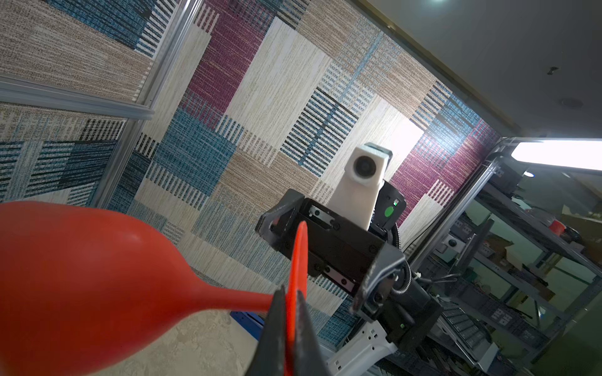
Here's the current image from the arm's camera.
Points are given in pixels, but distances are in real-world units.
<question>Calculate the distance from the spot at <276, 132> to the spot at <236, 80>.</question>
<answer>188 millimeters</answer>
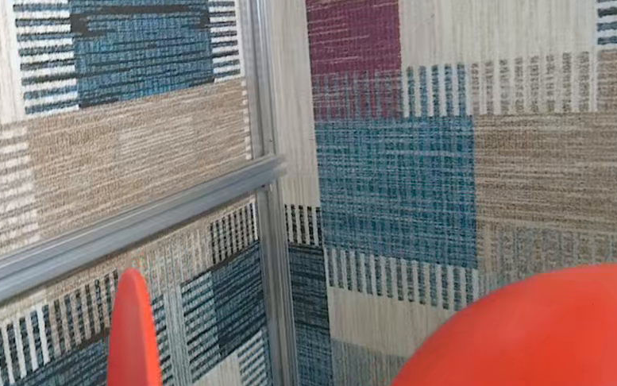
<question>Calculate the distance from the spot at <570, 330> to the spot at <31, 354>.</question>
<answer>538 millimeters</answer>
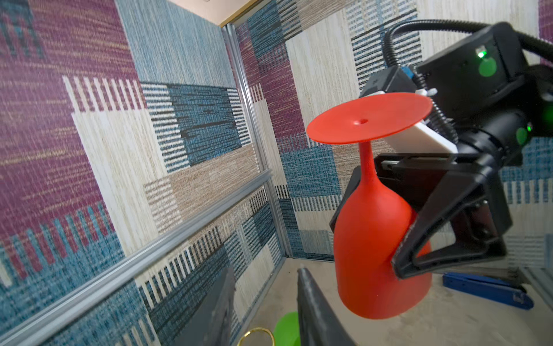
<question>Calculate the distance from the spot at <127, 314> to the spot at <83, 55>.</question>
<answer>485 millimeters</answer>
